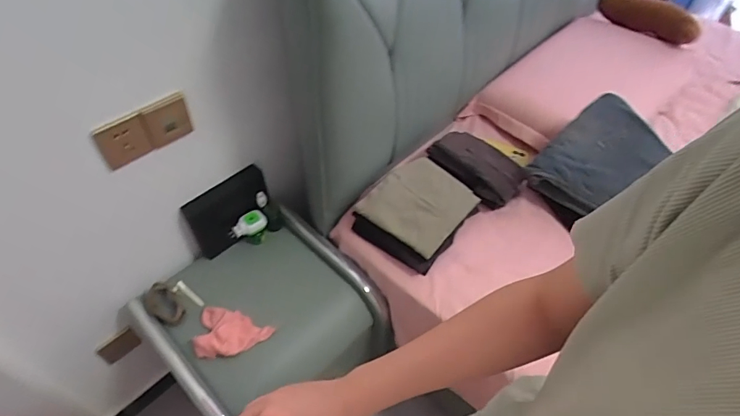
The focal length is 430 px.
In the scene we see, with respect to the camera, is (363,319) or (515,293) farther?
(363,319)

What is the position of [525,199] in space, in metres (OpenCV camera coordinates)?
(0.379, -0.022, 1.065)

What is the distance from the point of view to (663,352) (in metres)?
0.236

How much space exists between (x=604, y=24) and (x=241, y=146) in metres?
1.284

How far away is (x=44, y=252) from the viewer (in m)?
0.962

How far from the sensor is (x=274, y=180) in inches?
42.70

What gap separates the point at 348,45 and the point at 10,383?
3.032 feet

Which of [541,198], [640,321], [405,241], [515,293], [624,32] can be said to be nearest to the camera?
[640,321]

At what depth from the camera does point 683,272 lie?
231 mm

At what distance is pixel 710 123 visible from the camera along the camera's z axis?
1338 millimetres

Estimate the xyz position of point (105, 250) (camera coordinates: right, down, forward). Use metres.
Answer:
(-0.643, 0.103, 1.030)

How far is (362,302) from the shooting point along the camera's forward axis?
104.4 cm

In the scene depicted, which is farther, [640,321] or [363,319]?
[363,319]

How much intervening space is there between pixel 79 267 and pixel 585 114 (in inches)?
48.80

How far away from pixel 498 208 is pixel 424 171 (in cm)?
20.4

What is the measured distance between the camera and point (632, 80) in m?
1.397

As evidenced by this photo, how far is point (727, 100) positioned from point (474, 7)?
88.3cm

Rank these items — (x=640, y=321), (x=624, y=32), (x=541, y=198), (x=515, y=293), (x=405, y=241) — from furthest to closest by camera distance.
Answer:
(x=624, y=32) → (x=541, y=198) → (x=405, y=241) → (x=515, y=293) → (x=640, y=321)

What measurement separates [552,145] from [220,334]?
0.843m

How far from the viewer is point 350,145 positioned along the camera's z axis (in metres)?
1.099

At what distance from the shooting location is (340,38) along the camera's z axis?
79.1cm

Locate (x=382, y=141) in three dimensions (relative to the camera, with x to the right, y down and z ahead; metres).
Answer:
(0.033, -0.175, 1.128)

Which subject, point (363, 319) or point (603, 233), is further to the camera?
point (363, 319)
